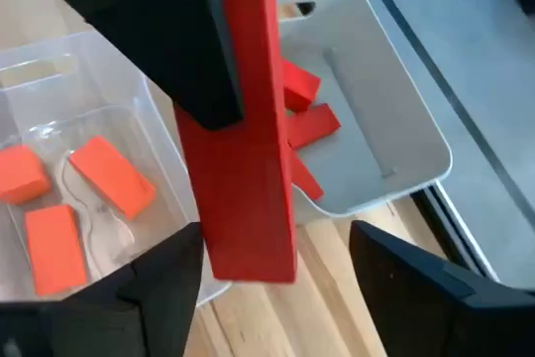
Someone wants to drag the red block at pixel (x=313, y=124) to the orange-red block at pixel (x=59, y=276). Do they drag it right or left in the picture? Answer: left
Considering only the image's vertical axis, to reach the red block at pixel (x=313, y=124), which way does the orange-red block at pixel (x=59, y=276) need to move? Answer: up
